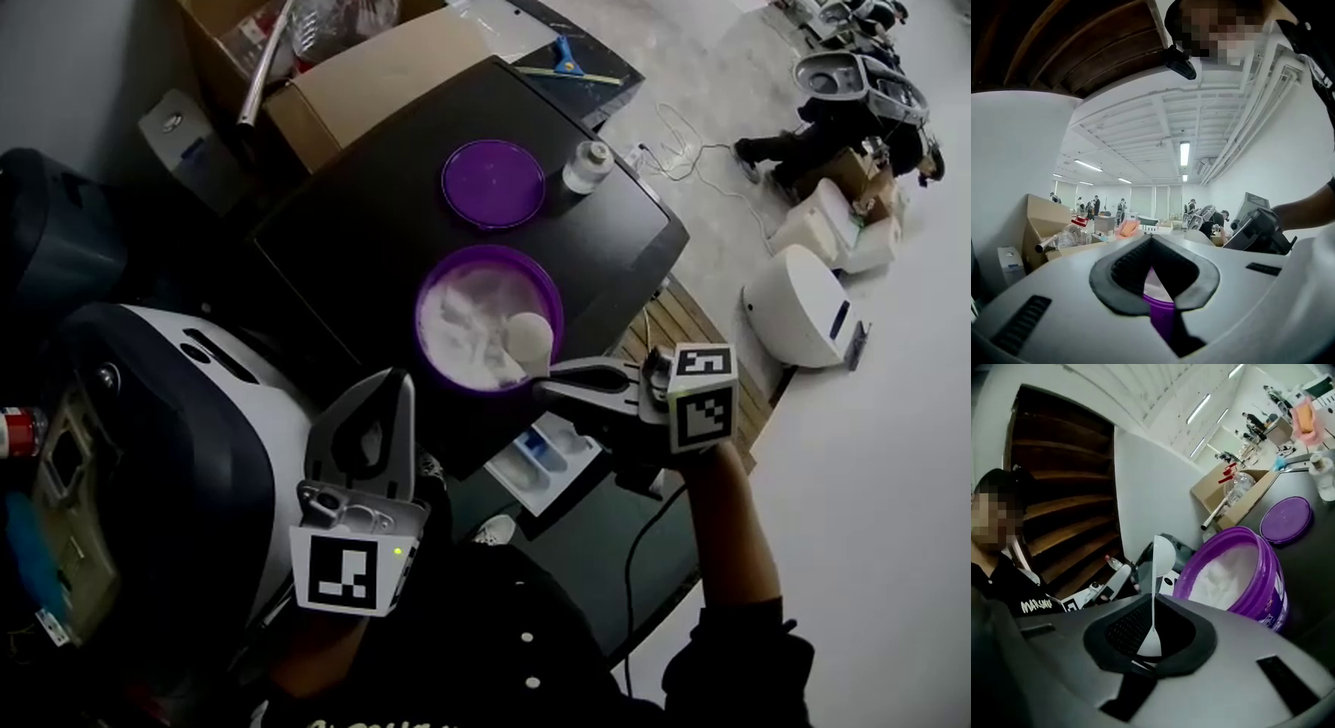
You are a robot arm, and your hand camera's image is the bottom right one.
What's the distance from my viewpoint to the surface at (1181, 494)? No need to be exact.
125 cm
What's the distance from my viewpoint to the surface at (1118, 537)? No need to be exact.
169 cm
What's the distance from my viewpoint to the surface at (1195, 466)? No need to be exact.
107 cm
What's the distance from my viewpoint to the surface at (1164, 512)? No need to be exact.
142 cm
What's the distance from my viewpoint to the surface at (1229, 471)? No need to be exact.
53 cm
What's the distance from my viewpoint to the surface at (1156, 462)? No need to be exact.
115 cm
